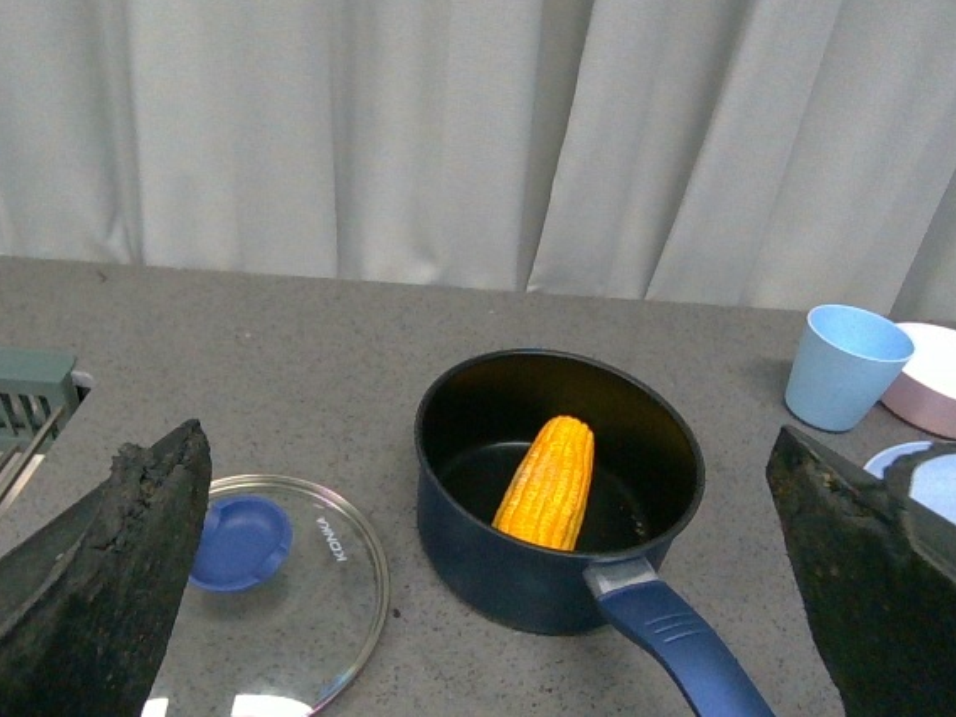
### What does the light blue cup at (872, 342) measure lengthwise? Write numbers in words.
Ten centimetres

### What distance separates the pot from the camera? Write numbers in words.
Forty-nine centimetres

